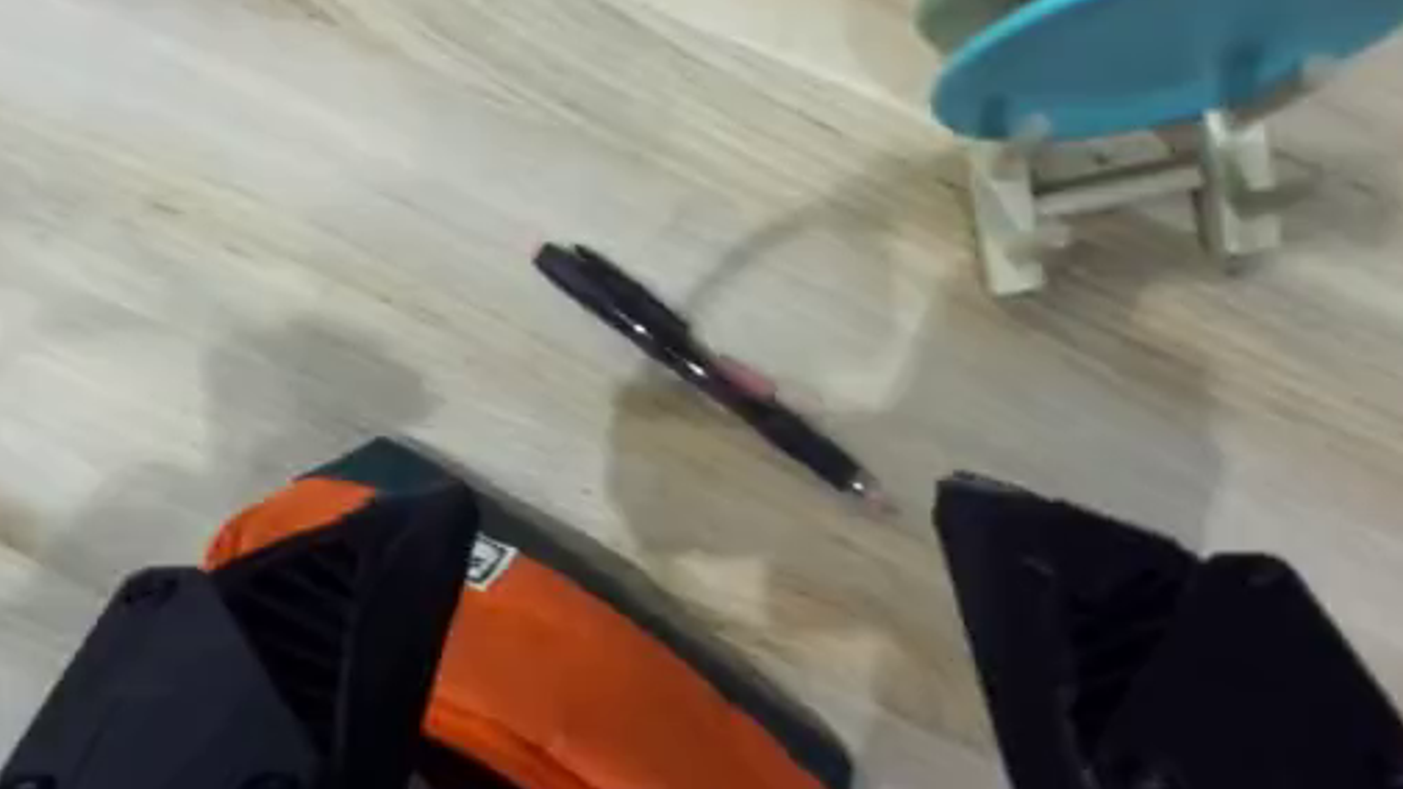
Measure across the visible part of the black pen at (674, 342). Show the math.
True size ≈ 13.6 cm
Opposite edges: (545, 245), (874, 492)
Size in the image = √((874 - 545)² + (492 - 245)²) = 411 px
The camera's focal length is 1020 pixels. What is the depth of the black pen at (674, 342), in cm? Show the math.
Distance from the camera = focal length · true size / size in the image = 1020 · 13.6 / 411 = 33.8 cm
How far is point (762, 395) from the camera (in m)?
0.335
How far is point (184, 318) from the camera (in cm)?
36.7
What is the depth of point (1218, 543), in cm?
32.4
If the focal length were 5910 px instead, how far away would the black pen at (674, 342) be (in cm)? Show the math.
Distance from the camera = focal length · true size / size in the image = 5910 · 13.6 / 411 = 195.6 cm
